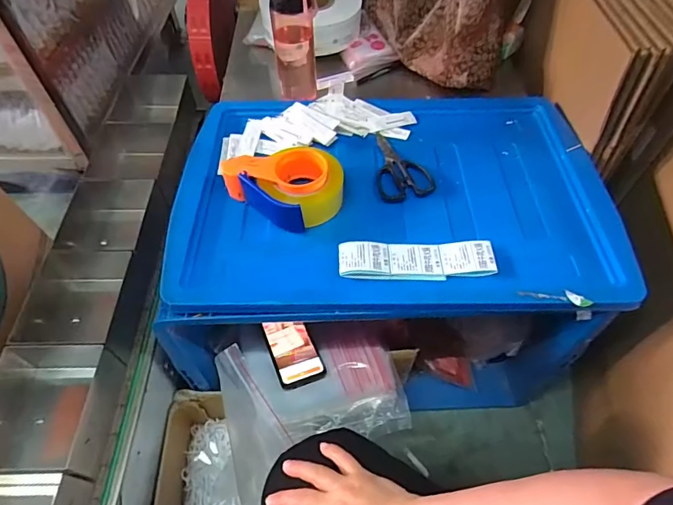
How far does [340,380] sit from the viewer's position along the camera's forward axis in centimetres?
71.4

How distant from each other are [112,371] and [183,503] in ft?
1.02

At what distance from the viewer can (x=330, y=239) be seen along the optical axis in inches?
24.87

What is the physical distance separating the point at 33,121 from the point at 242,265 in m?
0.81

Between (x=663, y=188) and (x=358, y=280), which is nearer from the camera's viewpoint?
(x=358, y=280)

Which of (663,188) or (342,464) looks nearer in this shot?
(342,464)

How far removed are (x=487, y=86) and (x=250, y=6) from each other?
640 mm

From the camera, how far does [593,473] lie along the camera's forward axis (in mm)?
331

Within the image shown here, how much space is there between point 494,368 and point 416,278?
46.1cm

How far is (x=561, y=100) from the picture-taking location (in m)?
0.84

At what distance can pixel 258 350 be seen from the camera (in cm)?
74.8

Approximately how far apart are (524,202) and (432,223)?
160 mm

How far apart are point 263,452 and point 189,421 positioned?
11.34 inches

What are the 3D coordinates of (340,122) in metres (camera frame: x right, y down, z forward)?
(0.006, -0.228, 0.766)

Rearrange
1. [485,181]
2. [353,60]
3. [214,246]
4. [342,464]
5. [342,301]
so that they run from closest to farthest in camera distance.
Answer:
[342,464] < [342,301] < [214,246] < [485,181] < [353,60]

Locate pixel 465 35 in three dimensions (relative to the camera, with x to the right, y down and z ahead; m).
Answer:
(0.243, -0.409, 0.825)

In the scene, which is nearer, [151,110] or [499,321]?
[499,321]

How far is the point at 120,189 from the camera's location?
2.863ft

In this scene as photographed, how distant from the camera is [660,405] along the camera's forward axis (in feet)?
2.07

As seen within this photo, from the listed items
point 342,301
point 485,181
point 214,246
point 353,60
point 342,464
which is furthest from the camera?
point 353,60

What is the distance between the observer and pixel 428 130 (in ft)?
2.62

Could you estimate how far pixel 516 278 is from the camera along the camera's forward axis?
584 mm

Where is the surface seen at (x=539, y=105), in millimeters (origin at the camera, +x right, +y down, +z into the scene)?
(392, -283, 842)
